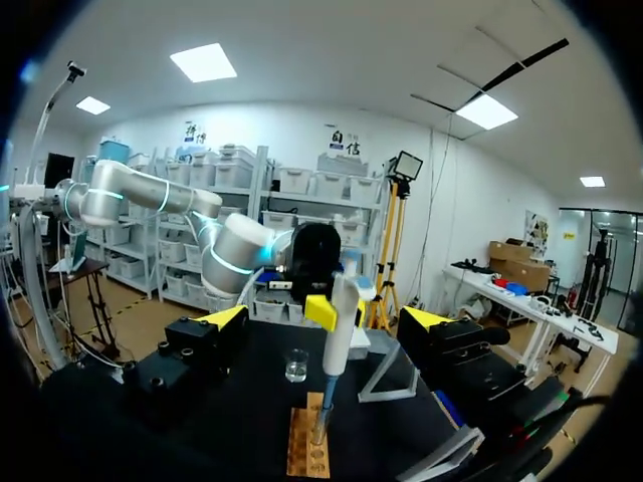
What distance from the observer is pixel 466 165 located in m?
2.510

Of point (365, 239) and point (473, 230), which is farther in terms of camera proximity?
point (473, 230)

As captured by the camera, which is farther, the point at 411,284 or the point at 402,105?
the point at 411,284

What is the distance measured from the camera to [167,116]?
213.9cm

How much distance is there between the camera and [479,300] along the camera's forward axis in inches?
88.13

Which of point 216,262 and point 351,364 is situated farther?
point 351,364

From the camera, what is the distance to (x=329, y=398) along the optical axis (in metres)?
0.215

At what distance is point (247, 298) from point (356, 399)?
1725 millimetres

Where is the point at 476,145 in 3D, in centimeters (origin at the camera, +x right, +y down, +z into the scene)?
(233.8, -139.3, 245.6)

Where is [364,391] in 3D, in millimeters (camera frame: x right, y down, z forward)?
(97, 398, 426)

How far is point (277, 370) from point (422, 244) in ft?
8.012

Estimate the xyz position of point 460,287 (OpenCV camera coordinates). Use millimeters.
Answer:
(1988, 781, 2605)

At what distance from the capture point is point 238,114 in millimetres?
2253

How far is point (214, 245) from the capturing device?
384 mm

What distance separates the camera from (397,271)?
2.532 meters

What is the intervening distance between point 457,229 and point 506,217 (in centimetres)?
126.3

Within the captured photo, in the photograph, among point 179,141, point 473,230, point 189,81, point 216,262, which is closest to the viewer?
point 216,262

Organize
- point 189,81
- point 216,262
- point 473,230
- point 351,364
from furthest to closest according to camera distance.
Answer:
point 473,230
point 189,81
point 351,364
point 216,262

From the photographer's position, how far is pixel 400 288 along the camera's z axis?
8.386ft

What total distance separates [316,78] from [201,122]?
1659 millimetres

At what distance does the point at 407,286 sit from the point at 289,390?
7.943 ft

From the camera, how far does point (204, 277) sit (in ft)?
1.230

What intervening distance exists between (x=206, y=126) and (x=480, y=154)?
4053 mm
